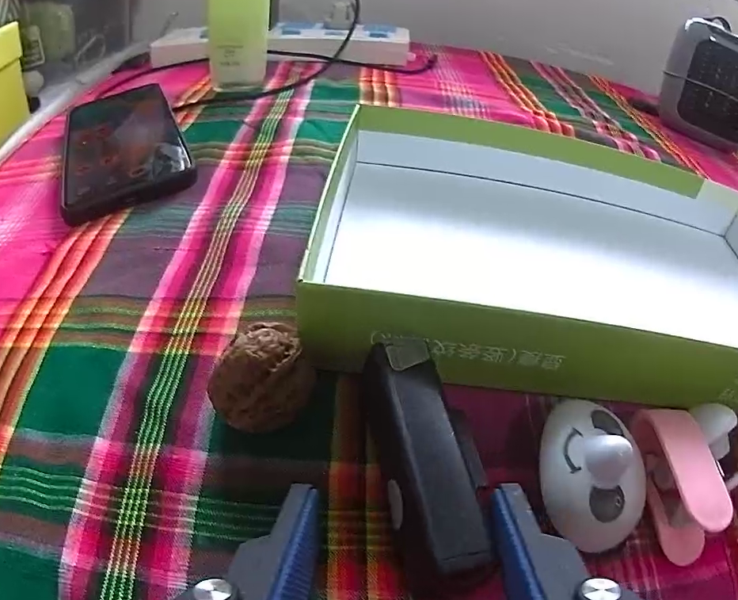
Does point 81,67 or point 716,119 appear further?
point 81,67

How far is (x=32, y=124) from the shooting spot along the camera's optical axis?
13.09 inches

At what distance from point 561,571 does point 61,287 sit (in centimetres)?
20.7

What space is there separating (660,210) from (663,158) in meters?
0.14

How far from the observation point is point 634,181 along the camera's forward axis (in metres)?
0.24

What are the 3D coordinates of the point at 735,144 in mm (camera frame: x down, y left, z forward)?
(-185, -383, 397)

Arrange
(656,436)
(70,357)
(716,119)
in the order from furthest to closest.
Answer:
(716,119) → (70,357) → (656,436)

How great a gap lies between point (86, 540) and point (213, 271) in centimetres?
11.3

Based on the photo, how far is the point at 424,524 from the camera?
97 mm

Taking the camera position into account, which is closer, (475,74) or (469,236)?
(469,236)

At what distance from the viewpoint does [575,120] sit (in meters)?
0.36

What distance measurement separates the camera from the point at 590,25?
549 mm

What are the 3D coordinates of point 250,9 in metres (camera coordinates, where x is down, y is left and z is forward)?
(-0.219, 0.090, 0.312)

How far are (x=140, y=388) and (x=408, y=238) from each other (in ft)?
0.41

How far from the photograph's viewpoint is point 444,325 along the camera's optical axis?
0.14m

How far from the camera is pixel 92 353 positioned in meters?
0.15

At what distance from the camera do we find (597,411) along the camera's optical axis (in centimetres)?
12.7
